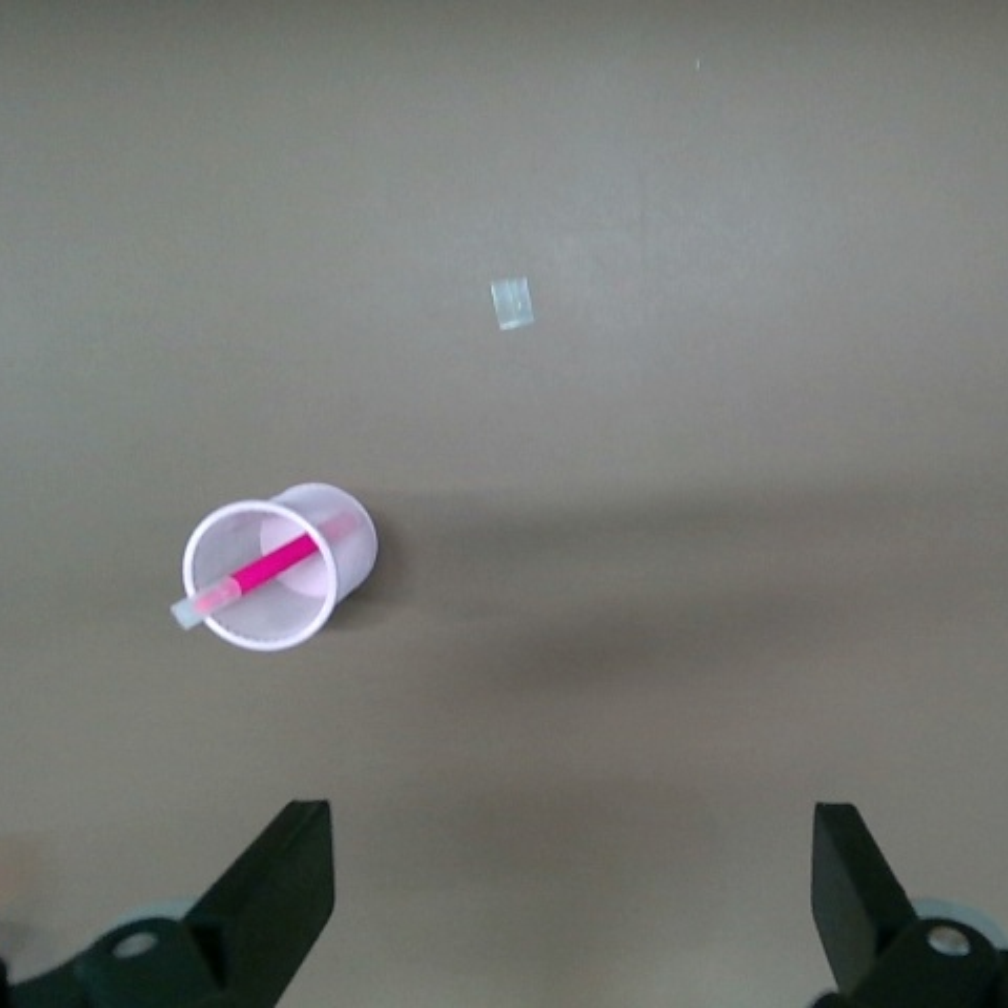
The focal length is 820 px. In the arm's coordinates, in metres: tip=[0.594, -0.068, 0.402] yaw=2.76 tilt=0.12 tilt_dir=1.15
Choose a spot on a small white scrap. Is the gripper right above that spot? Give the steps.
Small white scrap: pixel (511, 299)
Where the gripper would land: (615, 481)
Offset right in the image ≈ -0.066 m
Offset up in the image ≈ 0.123 m
Image right, in the arm's axes = (cos(yaw), sin(yaw)) = (cos(2.76), sin(2.76)) = (-0.928, 0.372)
Image up, in the arm's axes = (-sin(yaw), cos(yaw)) = (-0.372, -0.928)
Move = offset right * image right + offset up * image up = -0.066 * (-0.928, 0.372) + 0.123 * (-0.372, -0.928) = (0.015, -0.139) m
Goal = tip + move = (0.594, -0.068) + (0.015, -0.139) = (0.609, -0.207) m
Distance to move = sqrt(0.015^2 + (-0.139)^2) = 0.140 m
Lined up (within 0.02 m)? 0.140 >= 0.02, so no
